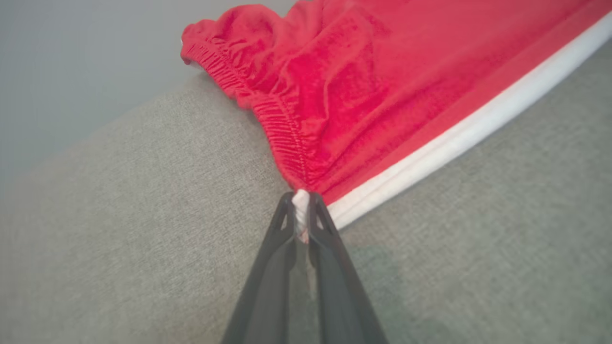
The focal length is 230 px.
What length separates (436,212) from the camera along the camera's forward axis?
10.6 centimetres

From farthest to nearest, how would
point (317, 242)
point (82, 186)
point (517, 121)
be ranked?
point (82, 186) → point (517, 121) → point (317, 242)

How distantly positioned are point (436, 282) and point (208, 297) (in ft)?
0.325

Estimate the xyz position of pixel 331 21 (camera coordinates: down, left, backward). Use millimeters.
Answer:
(-100, -15, -141)

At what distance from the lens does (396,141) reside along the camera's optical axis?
0.119 metres

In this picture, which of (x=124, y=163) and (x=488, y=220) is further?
(x=124, y=163)

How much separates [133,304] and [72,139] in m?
0.150

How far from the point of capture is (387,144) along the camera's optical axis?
118mm

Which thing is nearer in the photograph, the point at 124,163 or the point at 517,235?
the point at 517,235

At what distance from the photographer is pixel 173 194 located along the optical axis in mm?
133

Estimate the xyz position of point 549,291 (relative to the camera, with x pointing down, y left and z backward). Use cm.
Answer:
(4.3, -9.7, -8.8)

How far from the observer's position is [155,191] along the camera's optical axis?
0.135 meters

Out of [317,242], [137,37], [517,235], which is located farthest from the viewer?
[137,37]

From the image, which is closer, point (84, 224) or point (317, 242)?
point (317, 242)

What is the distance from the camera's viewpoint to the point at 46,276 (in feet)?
0.403

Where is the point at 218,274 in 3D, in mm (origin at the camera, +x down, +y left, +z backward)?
(43, 41, -109)

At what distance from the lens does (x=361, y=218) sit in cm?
10.9

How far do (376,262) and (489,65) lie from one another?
0.414 feet

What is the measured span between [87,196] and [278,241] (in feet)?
0.478

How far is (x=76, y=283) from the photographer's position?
0.118 m

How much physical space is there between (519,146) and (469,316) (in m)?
0.086

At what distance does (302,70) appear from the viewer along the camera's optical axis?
5.18 inches

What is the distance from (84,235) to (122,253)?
33 millimetres
